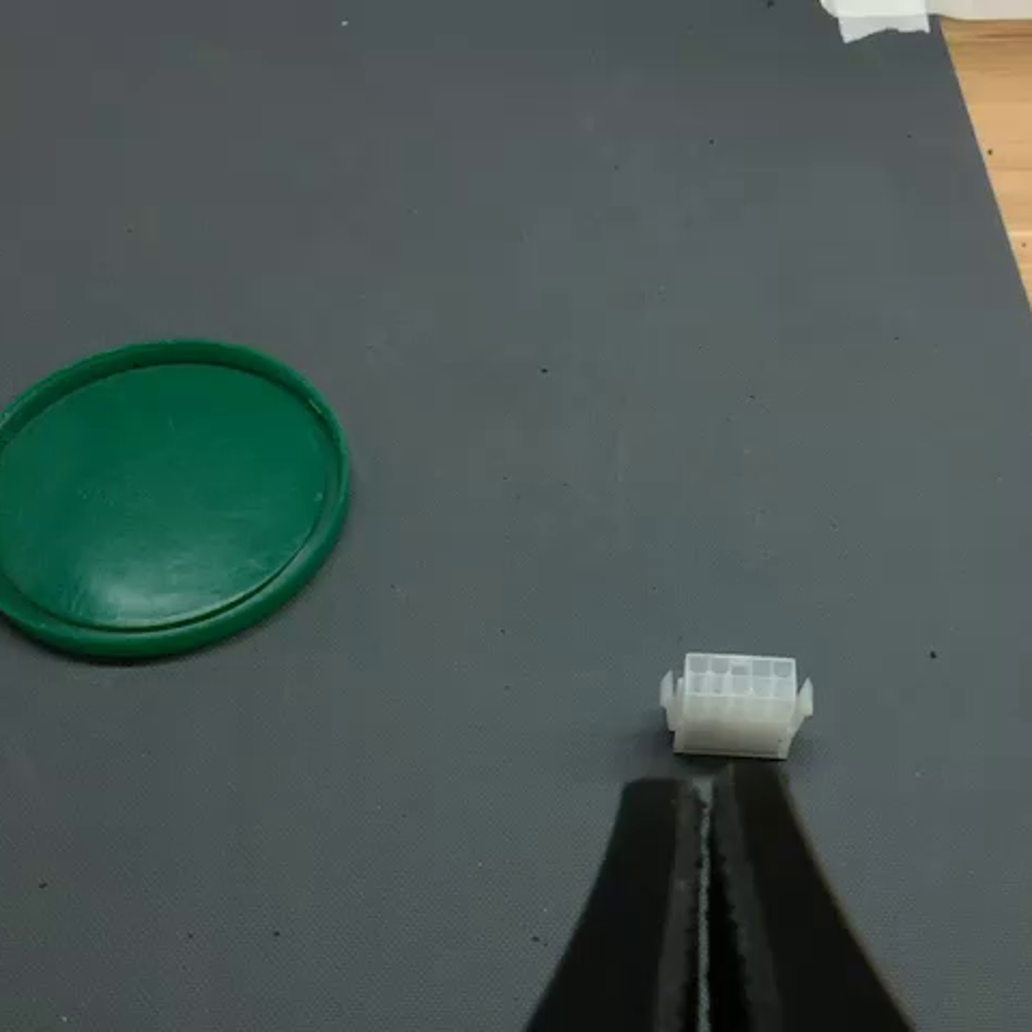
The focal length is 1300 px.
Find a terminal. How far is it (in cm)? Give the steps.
Position in the image: (738, 701)
Edges: (660, 700), (812, 710)
Size in pixels = √((812 − 660)² + (710 − 700)²) = 152 px
Real size ≈ 3.1 cm
Distance = focal length × real size ÷ size in pixels = 1300 × 3.1 ÷ 152 = 26.5 cm
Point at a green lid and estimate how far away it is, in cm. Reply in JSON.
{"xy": [153, 491], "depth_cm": 30.3}
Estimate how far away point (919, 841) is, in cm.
26.4
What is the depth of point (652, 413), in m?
0.327
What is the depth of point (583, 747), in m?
0.273
